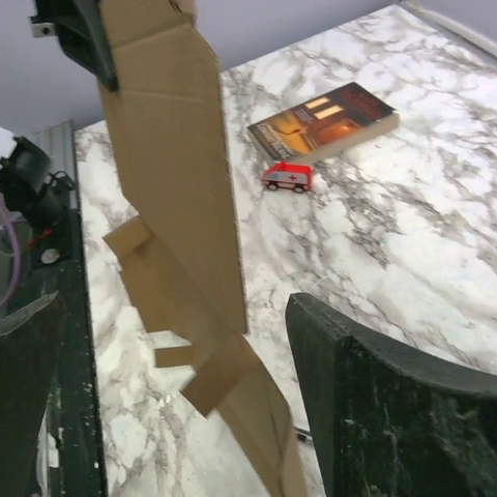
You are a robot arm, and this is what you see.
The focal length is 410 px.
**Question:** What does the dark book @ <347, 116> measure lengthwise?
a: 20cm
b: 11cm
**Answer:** a

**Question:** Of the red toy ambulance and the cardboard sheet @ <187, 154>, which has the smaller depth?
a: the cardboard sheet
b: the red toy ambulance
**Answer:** a

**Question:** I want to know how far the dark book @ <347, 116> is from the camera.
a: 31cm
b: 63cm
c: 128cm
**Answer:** b

